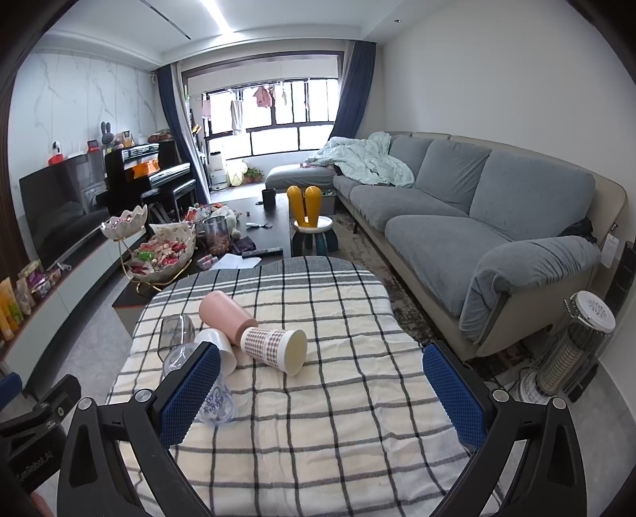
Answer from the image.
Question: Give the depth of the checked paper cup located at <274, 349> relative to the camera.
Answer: 13.4 in.

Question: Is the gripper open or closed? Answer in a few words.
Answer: Open, jaws wide apart.

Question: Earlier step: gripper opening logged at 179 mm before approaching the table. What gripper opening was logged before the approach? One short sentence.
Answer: The logged gripper opening was 179 mm.

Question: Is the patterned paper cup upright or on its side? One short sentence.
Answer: The patterned paper cup is lying on its side.

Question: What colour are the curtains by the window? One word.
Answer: Blue

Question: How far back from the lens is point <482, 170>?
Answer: 47.1 in.

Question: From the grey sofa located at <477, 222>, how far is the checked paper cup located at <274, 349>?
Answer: 52.2 in.

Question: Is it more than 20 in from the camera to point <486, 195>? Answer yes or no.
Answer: Yes.

